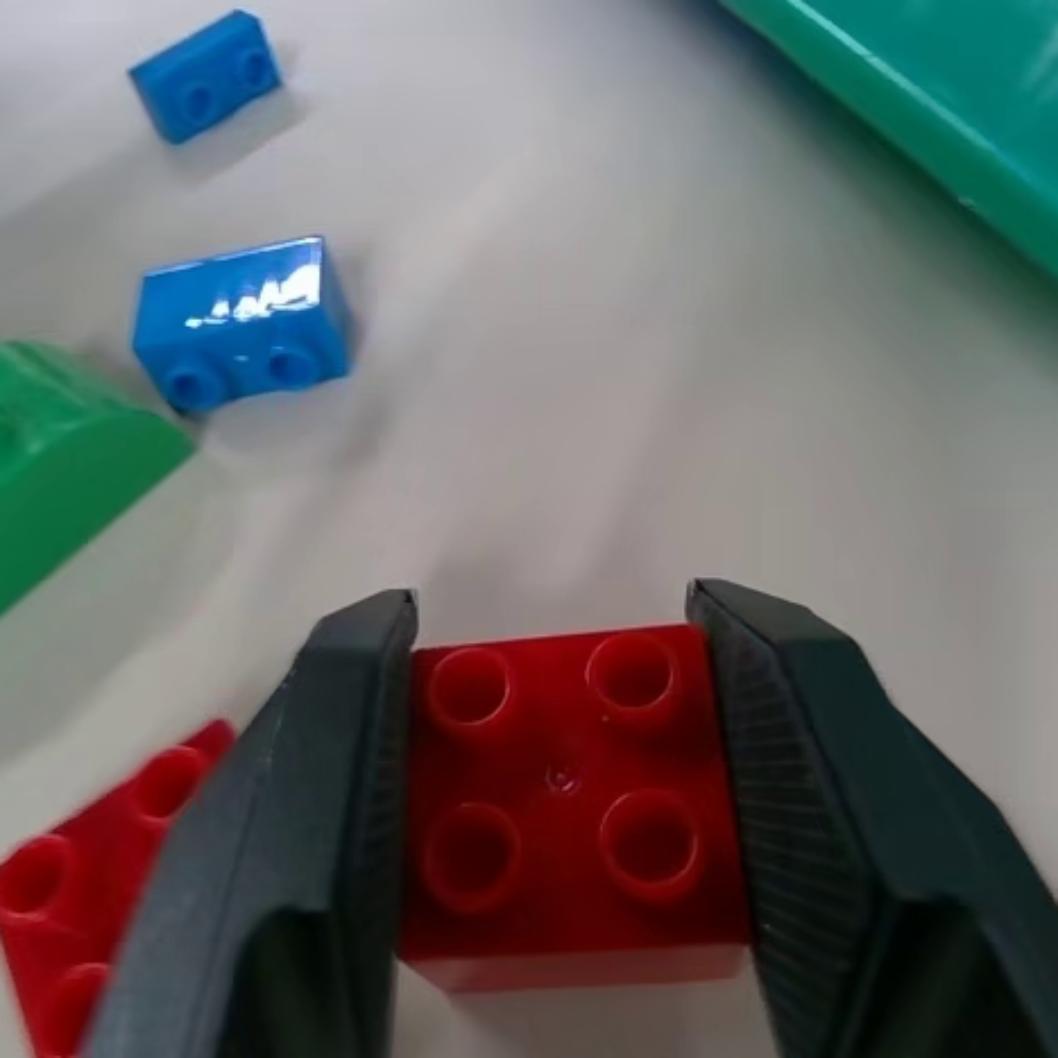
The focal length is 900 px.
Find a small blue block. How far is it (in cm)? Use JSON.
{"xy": [193, 84], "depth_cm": 19.3}
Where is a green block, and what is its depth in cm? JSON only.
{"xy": [3, 454], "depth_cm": 13.0}
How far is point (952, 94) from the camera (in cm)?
12.4
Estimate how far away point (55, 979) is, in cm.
8.6
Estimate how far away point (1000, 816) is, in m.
0.062
